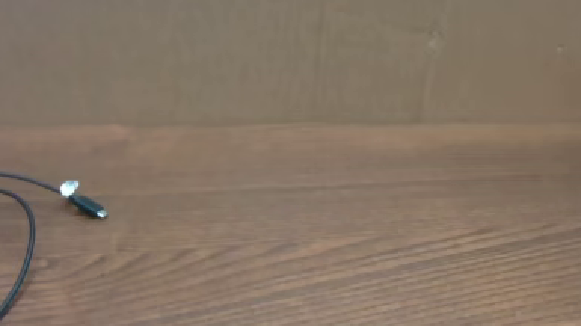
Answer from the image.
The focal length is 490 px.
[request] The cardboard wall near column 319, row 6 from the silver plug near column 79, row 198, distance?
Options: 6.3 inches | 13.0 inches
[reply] 13.0 inches
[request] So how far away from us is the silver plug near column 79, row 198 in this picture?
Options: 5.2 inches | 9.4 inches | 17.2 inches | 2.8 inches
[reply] 17.2 inches
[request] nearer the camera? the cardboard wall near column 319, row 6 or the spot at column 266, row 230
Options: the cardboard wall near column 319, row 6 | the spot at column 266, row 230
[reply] the spot at column 266, row 230
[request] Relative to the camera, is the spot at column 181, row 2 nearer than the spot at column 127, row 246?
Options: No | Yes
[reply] No
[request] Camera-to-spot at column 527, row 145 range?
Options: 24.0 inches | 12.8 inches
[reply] 24.0 inches
